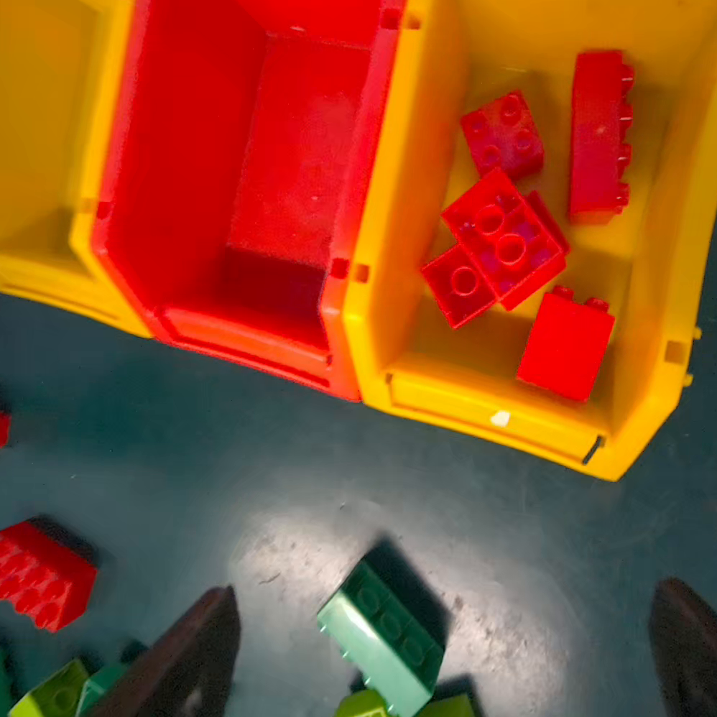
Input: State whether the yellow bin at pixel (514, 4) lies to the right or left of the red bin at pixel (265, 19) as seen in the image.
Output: right
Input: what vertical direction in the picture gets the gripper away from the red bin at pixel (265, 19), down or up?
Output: down
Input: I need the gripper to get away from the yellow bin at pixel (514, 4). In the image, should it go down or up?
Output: down
